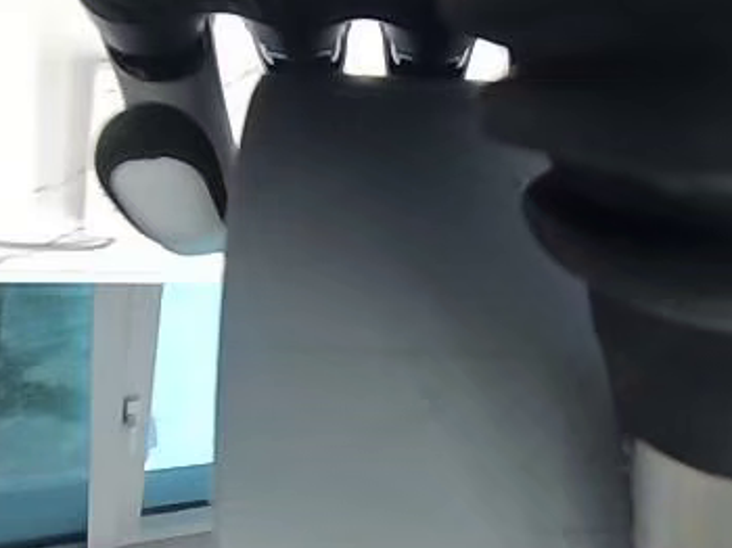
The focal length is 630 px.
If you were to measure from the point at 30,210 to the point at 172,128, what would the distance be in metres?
0.82

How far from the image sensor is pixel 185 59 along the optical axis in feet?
0.32

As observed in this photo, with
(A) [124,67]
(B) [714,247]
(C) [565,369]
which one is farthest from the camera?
(A) [124,67]

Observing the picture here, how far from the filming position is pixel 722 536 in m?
0.06

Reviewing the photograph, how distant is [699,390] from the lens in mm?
57

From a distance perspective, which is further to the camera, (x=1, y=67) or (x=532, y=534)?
(x=1, y=67)

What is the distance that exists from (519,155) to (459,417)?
3.7cm

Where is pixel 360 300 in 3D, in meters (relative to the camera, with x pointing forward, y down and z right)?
(0.086, 0.003, 0.000)

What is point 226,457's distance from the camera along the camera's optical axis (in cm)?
8.7

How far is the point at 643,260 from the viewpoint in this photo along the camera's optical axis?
53 mm

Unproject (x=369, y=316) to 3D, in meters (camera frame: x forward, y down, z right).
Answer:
(0.086, 0.006, 0.001)

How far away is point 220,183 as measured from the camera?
4.52 inches

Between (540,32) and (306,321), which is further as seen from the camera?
(306,321)

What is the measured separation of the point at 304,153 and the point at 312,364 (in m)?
0.03

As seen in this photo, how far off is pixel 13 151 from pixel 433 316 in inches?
32.42

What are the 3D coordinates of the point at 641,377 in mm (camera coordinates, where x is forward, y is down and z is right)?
(62, 11, 28)

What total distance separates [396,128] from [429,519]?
0.05 metres

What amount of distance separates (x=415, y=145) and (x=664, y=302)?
0.151 feet

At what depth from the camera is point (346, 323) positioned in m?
0.09

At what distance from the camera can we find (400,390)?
0.09 meters

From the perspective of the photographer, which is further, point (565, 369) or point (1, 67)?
point (1, 67)

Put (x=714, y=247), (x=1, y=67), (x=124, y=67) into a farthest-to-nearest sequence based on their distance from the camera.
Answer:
(x=1, y=67) → (x=124, y=67) → (x=714, y=247)

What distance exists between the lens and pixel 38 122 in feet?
2.51
